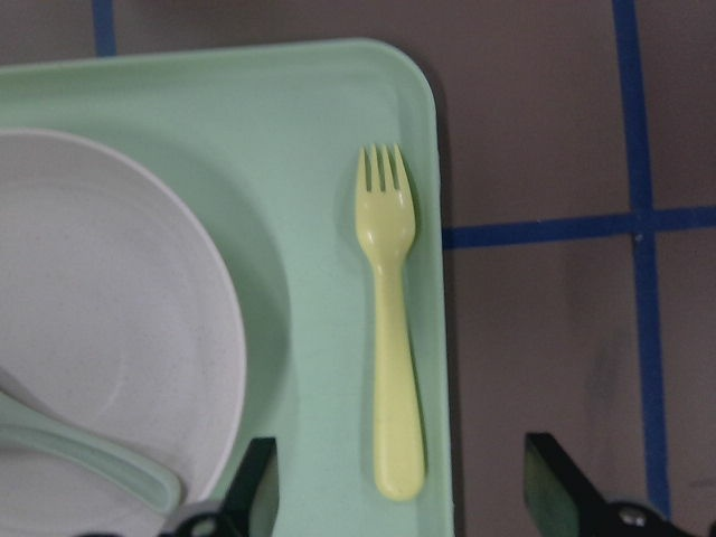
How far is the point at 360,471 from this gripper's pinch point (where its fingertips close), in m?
0.083

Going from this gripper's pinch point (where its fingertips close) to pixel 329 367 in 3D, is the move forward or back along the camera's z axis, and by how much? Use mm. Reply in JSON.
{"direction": "forward", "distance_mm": 76}

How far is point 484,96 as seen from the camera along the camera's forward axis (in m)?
0.234

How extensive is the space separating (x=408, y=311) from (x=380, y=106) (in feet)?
0.307

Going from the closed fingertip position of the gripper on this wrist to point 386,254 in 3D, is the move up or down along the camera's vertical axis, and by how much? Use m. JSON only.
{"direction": "up", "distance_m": 0.065}

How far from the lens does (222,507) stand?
0.119m

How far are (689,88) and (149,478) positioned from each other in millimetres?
301

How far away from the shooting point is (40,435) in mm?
232

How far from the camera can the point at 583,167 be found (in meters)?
0.232

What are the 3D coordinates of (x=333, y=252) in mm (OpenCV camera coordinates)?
(-12, -8, 236)

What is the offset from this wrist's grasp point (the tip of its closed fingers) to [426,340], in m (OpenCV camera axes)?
(0.018, -0.026, 0.073)

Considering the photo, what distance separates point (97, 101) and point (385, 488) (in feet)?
0.723

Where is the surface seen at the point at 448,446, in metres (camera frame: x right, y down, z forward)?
(0.039, 0.079, 0.231)

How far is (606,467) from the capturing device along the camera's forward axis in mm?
231

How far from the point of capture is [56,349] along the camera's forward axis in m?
0.235

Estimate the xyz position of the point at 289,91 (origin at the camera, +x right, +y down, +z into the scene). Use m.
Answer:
(-0.032, -0.082, 0.237)

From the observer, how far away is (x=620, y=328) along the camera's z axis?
23.1 centimetres

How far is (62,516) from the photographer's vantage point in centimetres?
24.3

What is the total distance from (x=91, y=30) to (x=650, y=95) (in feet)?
0.849

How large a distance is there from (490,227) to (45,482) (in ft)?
0.783

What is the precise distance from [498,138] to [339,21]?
0.090 metres

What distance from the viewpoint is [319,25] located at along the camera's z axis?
0.781 ft
